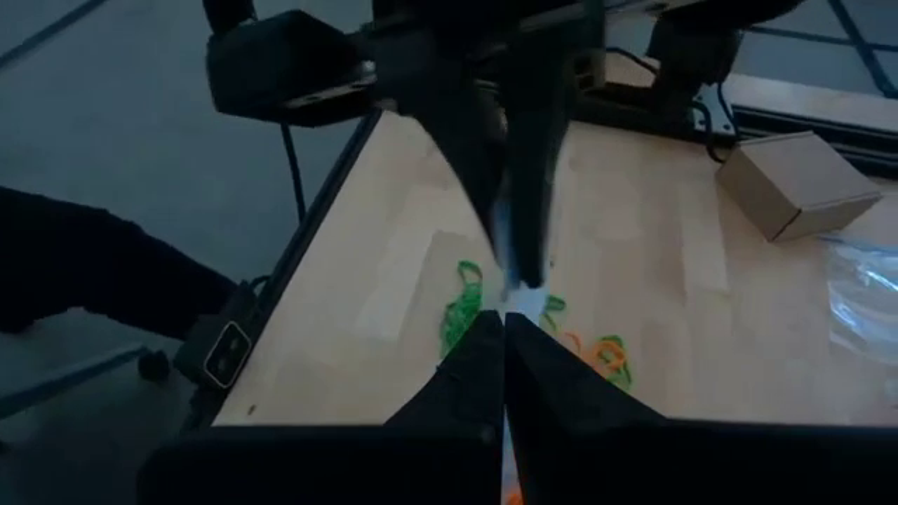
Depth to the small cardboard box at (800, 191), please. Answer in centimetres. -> 46.4
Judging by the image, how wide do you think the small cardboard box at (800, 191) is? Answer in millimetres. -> 125
